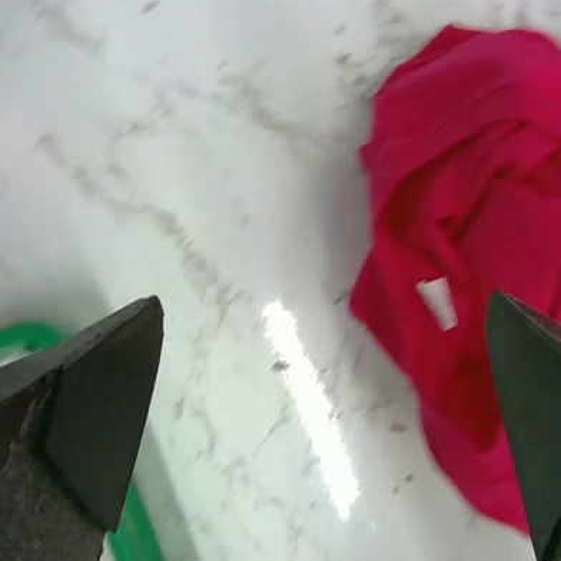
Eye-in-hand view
(1) To end up at the green tray at column 135, row 544, should the red cloth at column 531, row 178 be nudged left or right?
Solution: left
(2) For reaching the red cloth at column 531, row 178, does the green tray at column 135, row 544 go up or down in the picture?
Solution: up
